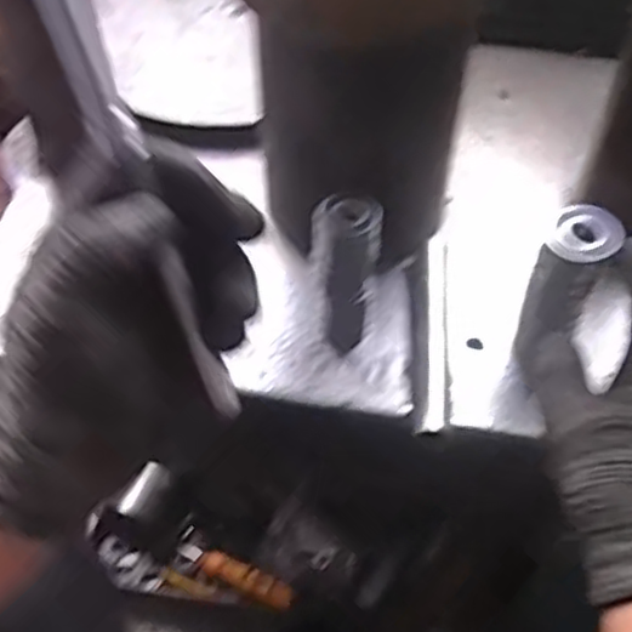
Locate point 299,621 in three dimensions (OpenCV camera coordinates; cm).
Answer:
(-1.7, 30.3, 84.5)

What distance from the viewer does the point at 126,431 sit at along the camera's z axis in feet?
1.129

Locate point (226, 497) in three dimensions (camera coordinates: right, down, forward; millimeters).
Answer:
(-100, 202, 953)

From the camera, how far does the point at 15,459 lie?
32.0 cm

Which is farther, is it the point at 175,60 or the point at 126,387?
the point at 175,60

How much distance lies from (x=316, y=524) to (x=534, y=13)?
0.530 m

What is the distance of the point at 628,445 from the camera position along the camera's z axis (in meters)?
0.384

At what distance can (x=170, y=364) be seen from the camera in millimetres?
348

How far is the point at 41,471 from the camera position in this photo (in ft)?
1.070

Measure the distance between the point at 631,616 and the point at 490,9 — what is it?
612 millimetres

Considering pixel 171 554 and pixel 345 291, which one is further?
pixel 171 554

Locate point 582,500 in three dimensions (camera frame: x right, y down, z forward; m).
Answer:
(0.123, 0.085, 0.391)

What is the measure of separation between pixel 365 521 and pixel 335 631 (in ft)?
0.371

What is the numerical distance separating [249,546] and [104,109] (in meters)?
0.617

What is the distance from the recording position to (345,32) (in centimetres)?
44.3

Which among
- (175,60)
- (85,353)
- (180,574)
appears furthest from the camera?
(180,574)

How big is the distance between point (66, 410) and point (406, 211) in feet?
1.112

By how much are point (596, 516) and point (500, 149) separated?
35.7 cm

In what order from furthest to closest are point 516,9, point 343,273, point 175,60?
point 516,9 > point 175,60 > point 343,273

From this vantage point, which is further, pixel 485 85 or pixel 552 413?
pixel 485 85

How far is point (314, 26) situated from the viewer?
0.436 m

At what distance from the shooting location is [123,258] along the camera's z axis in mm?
315

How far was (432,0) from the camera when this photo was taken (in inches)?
17.64
